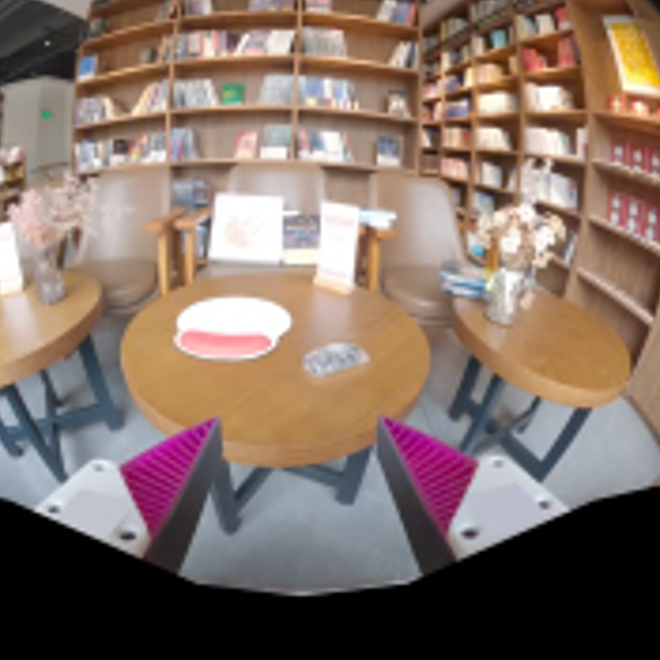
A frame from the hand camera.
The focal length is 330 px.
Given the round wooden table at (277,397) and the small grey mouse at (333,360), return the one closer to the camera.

the round wooden table

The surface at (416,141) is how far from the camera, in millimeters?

around 2066mm

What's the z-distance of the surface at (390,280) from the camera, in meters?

around 1.233m

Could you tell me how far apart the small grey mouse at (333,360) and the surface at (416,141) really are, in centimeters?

around 216.2cm

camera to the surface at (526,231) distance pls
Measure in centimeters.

around 63.5cm

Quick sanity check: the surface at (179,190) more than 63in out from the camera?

yes

